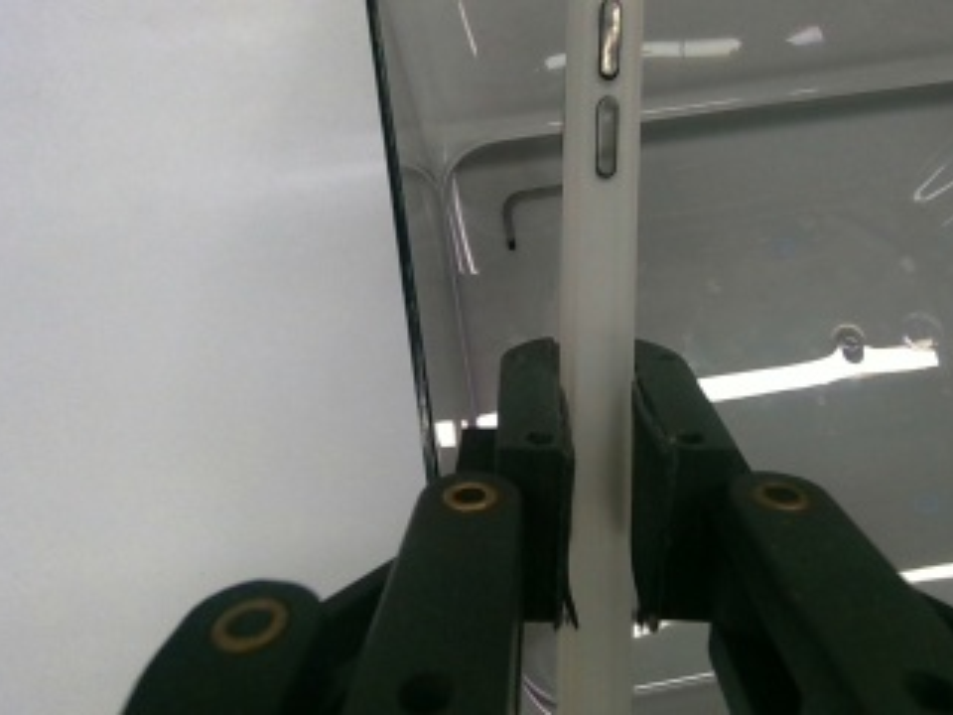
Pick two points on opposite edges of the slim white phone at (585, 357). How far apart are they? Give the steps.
Actual span ≈ 1.0 cm
Edge pixels: (560, 357), (632, 357)
Apparent span = 632 − 560 = 72 px
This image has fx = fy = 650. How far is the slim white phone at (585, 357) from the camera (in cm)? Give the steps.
Distance from the camera = focal length × actual span ÷ apparent span = 650 × 1.0 ÷ 72 = 9.0 cm
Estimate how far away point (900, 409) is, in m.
0.18
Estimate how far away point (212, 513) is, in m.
0.18
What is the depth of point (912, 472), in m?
0.18
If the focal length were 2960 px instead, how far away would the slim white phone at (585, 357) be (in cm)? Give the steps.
Distance from the camera = focal length × actual span ÷ apparent span = 2960 × 1.0 ÷ 72 = 41.1 cm
